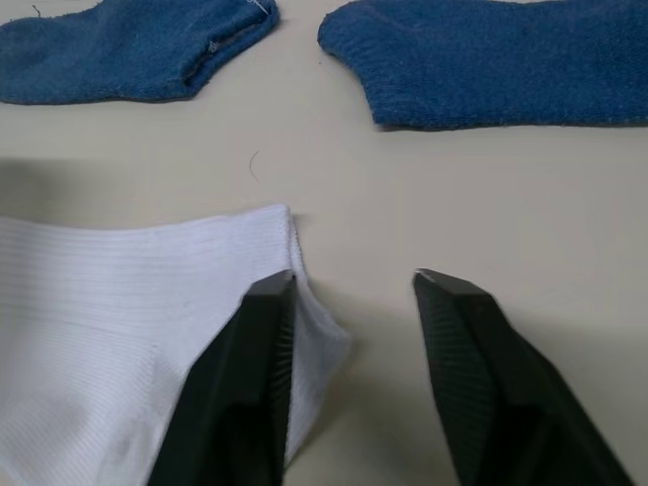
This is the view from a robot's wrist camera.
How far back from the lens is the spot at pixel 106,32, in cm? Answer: Approximately 23.5 centimetres.
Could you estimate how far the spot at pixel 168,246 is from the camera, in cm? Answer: 14.2 centimetres from the camera.
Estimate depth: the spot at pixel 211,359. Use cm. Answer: About 6.7 centimetres.
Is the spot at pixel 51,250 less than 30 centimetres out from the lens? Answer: Yes.
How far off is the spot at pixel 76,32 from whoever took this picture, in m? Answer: The camera is 0.241 metres from the spot at pixel 76,32.
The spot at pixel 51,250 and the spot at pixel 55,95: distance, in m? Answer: Straight line: 0.113 metres.
